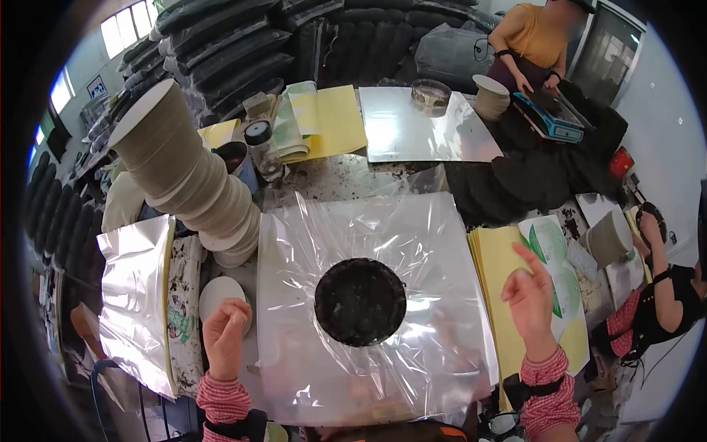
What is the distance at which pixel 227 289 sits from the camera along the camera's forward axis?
0.450 metres

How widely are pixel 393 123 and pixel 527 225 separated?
574 millimetres

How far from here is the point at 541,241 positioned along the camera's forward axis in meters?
0.522

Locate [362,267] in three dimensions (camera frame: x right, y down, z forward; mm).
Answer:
(-16, 74, 446)

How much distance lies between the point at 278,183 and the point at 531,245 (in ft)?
2.506

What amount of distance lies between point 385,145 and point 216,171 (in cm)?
50.4

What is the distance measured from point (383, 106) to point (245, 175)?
60.1 cm

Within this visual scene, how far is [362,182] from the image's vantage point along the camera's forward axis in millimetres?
643

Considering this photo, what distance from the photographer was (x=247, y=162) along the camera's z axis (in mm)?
534

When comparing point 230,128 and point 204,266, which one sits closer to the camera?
point 204,266

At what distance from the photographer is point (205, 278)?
48.6 cm

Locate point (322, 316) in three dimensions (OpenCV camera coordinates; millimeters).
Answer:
(-89, 159, 393)

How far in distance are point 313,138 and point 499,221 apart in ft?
2.079

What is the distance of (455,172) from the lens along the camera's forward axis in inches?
25.28

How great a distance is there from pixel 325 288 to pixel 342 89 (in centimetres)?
87.3

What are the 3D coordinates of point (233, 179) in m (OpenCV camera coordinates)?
(-0.303, -0.113, 0.427)

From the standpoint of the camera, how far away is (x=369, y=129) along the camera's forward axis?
724mm

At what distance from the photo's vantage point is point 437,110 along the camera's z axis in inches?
32.96

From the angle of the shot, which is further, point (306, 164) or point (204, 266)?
point (306, 164)

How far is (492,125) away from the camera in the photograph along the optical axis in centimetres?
77.3
